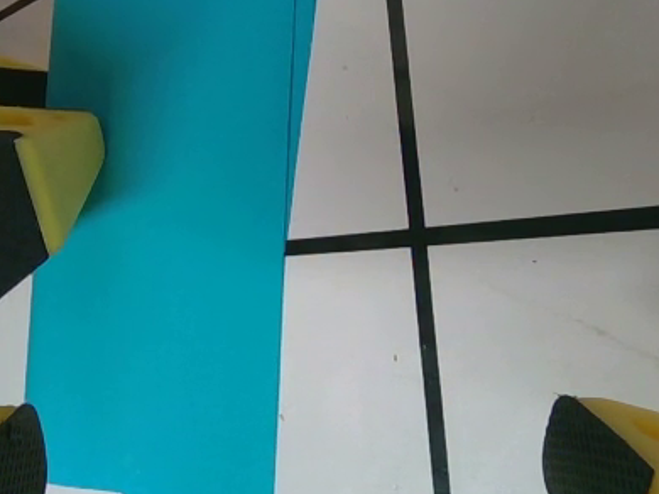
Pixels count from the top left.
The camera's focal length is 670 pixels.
the spot at <14, 427> range from camera	8.6 cm
the spot at <32, 220> range from camera	16.4 cm
the spot at <472, 257> range from camera	14.0 cm
the spot at <43, 73> range from camera	20.8 cm
the spot at <610, 312> range from camera	12.5 cm
the spot at <423, 68> range from camera	14.3 cm
